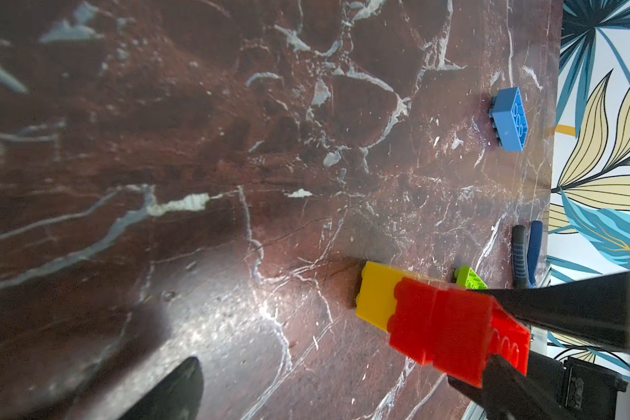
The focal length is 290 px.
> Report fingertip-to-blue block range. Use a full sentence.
From the fingertips, the distance to the blue block comes to 0.302 metres.
